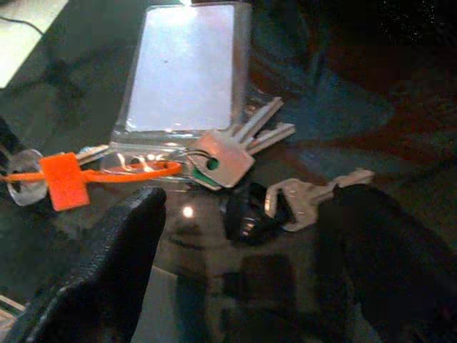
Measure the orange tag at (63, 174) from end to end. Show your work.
Real size ≈ 2.3 cm
Endpoints: (57, 155), (73, 207)
Size in the image = sqrt((73 - 57)^2 + (207 - 155)^2) = 54 px
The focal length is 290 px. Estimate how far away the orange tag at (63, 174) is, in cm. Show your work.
Distance = focal length * real size / size in the image = 290 * 2.3 / 54 = 12.4 cm
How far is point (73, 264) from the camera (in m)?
0.060
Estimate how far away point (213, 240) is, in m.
0.117
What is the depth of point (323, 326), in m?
0.101
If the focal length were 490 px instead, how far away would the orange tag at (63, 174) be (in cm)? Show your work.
Distance = focal length * real size / size in the image = 490 * 2.3 / 54 = 20.9 cm
